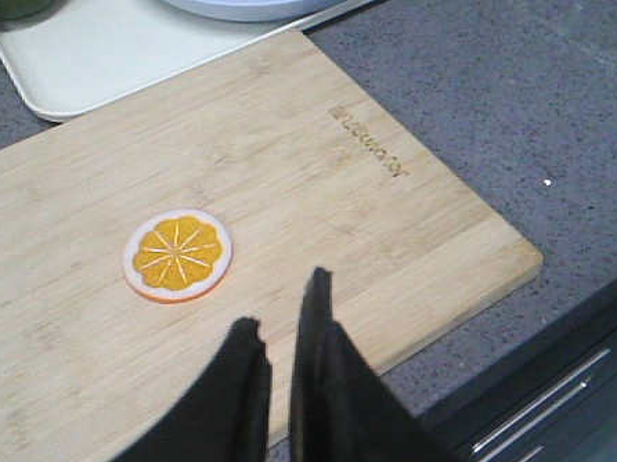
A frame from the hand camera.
width check, the orange slice vs 7 cm: is it wider
Yes or no?
No
What's the spatial distance between the wooden cutting board at (10, 364) and the orange slice at (176, 256)?
9.3 cm
